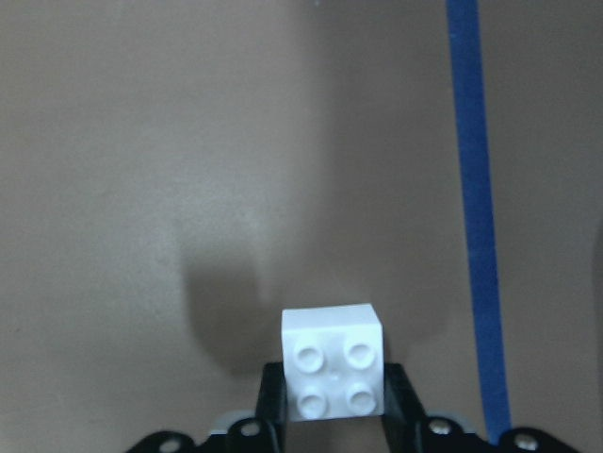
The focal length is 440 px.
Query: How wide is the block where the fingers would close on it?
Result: 1.3in.
